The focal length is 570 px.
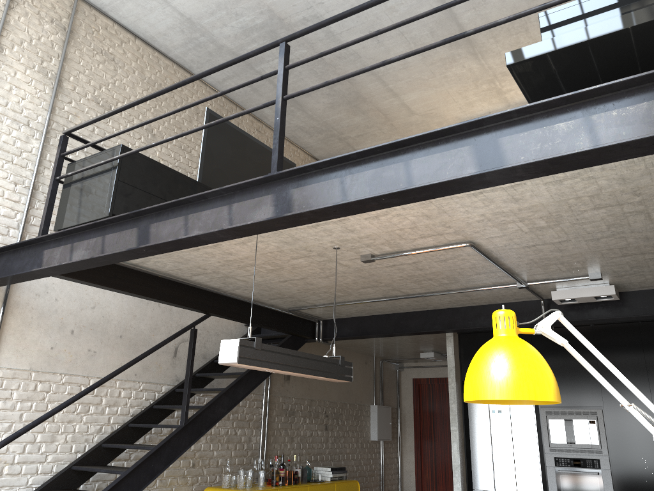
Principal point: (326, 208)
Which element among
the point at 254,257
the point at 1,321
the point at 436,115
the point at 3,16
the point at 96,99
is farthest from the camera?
the point at 436,115

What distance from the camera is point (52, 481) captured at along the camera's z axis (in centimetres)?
434

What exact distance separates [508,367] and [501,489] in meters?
5.45

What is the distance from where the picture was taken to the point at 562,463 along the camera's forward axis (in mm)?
5549

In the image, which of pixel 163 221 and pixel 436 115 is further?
pixel 436 115

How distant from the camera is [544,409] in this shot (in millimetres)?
5786

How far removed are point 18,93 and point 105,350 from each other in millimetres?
2399

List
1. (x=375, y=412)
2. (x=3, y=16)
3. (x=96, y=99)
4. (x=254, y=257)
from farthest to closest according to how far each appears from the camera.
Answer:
(x=375, y=412) > (x=96, y=99) > (x=3, y=16) > (x=254, y=257)

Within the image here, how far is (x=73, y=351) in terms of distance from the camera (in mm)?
4903

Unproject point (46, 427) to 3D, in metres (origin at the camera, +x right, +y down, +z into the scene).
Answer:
(-2.28, 1.78, 4.60)

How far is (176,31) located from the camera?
20.0ft

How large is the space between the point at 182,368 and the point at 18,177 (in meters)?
2.47

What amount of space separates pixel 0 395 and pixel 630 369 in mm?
5580

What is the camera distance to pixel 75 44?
550 cm

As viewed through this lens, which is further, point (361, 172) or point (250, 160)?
point (250, 160)

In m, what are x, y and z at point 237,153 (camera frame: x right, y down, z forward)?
(-0.82, -0.50, 5.16)

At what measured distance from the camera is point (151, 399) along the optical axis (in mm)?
5494

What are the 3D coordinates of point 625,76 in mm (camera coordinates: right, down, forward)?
(1254, -555, 2374)

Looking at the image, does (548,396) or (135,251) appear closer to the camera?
(548,396)

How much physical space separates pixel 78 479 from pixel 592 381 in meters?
4.78

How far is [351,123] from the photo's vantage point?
783cm

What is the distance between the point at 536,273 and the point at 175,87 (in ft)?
9.53

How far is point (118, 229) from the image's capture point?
3428 mm
